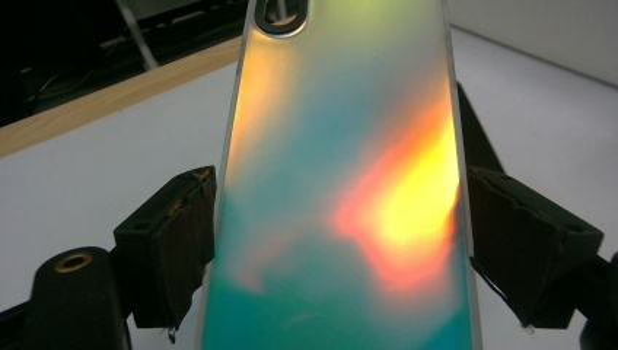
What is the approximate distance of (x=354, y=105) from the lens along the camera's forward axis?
0.090 metres

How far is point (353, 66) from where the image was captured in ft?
0.306

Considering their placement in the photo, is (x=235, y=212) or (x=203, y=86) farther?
(x=203, y=86)

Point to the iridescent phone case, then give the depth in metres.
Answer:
[343,197], 0.085 metres

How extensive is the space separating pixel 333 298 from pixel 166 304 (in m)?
0.039

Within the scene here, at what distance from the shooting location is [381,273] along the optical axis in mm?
82

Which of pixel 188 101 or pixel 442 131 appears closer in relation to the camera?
pixel 442 131

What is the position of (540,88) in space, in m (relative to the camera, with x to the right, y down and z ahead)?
(0.217, -0.082, 0.295)

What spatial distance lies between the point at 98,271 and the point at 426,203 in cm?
7.5

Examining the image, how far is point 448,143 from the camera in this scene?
8.6 cm

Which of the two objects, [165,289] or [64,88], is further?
[64,88]

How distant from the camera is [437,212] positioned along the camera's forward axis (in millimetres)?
83

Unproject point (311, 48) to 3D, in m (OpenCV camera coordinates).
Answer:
(0.001, -0.038, 0.095)

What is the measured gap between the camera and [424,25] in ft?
0.317

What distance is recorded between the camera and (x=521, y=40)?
1.069 feet

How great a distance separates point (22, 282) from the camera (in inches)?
8.01

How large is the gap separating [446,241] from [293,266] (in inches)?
1.59
